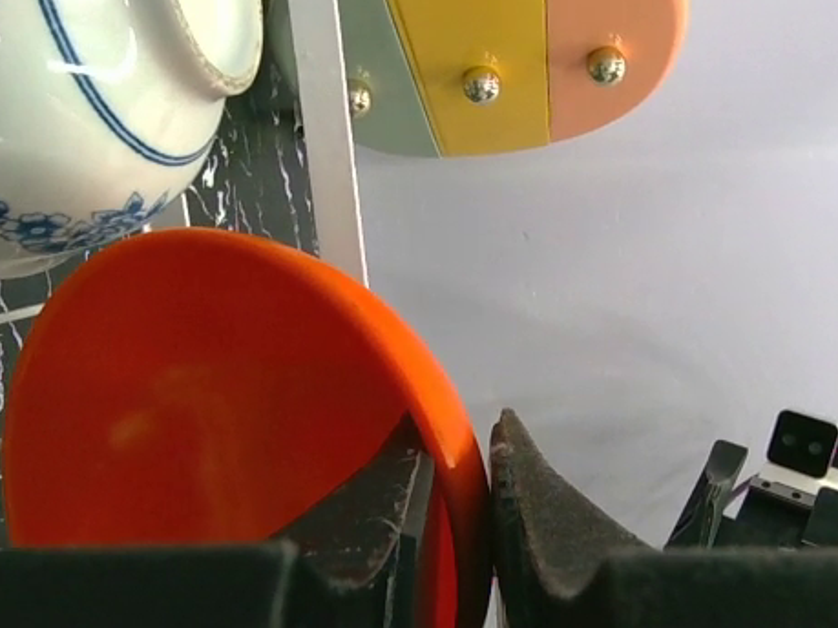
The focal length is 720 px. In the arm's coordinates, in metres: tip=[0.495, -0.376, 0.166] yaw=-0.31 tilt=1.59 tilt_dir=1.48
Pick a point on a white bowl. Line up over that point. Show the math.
White bowl: pixel (83, 28)
Going straight down, the gripper lands at: (7, 449)
Gap right in the picture ≈ -0.079 m (measured parallel to the ground, though from here the point appears right of the landing spot)
Gap up in the picture ≈ 0.018 m
Picture right, in the arm's axes = (cos(yaw), sin(yaw)) = (cos(-0.31), sin(-0.31)) = (0.952, -0.305)
Picture up, in the arm's axes = (-sin(yaw), cos(yaw)) = (0.305, 0.952)
Move = gap right · picture right + gap up · picture up = -0.079 · (0.952, -0.305) + 0.018 · (0.305, 0.952) = (-0.070, 0.041) m
New position = tip + move = (0.495, -0.376) + (-0.070, 0.041) = (0.425, -0.335) m
Distance to move = √((-0.070)² + 0.041²) = 0.081 m
Lined up to begin with (within 0.02 m)? 0.081 ≥ 0.02, so no
